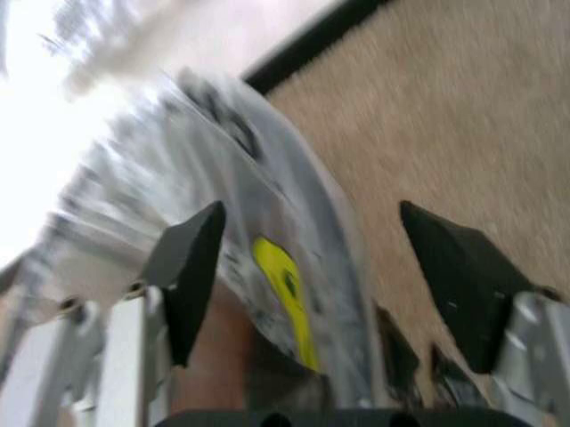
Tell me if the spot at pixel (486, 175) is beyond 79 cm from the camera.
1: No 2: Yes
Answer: 1: No
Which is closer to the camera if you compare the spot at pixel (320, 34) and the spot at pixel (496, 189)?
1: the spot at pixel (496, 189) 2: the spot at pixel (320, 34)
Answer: 1: the spot at pixel (496, 189)
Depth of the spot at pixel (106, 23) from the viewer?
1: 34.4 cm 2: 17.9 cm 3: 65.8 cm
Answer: 1: 34.4 cm
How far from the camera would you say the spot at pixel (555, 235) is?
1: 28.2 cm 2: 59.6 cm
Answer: 1: 28.2 cm
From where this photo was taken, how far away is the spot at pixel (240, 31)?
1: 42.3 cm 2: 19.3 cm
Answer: 1: 42.3 cm
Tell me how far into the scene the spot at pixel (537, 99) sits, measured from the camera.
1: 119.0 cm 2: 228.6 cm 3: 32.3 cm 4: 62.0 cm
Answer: 3: 32.3 cm
